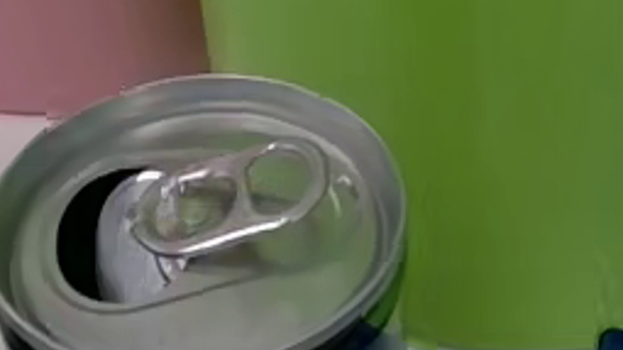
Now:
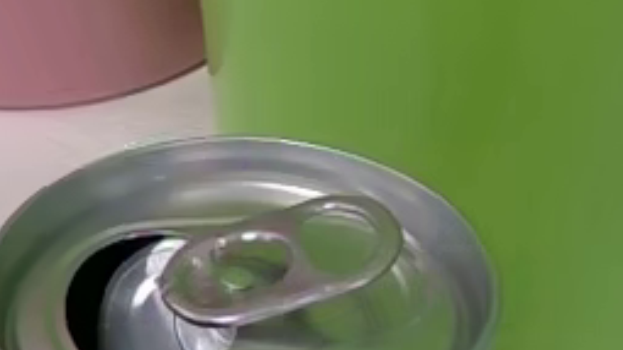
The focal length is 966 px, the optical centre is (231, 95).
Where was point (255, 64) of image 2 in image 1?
[249, 53]
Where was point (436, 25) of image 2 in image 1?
[404, 6]
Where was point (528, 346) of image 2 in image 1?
[510, 314]
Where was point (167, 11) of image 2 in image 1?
[176, 16]
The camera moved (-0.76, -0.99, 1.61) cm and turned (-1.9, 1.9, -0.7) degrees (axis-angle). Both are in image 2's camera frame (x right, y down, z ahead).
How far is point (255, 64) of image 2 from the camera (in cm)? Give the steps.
Same point in image 1: (249, 53)
Lens distortion: small
With the camera's turn undone = (249, 53) rotated by (1.9, -1.9, 0.7) degrees = (218, 21)
Shift in y = 21 − 64 = -43 px
Pixels from centre = 21 − 95 = -74 px
Depth = (focal length × move down − pixels from centre × move ahead) ÷ shift = (966 × (-0.99) − (-74) × 1.61) ÷ (-43) = (-956.34 − (-119.14)) ÷ (-43) = -837.2 ÷ (-43) = 19.5 cm
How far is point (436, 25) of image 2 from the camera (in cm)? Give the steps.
Same point in image 1: (404, 6)
Lens distortion: small
With the camera's turn undone = (404, 6) rotated by (1.9, -1.9, 0.7) degrees = (373, -24)
Shift in x = 373 − 436 = -63 px
Pixels from centre = 373 − 231 = 142 px
Depth = (focal length × move right − pixels from centre × move ahead) ÷ shift = (966 × (-0.76) − 142 × 1.61) ÷ (-63) = (-734.16 − 228.62) ÷ (-63) = -962.78 ÷ (-63) = 15.3 cm
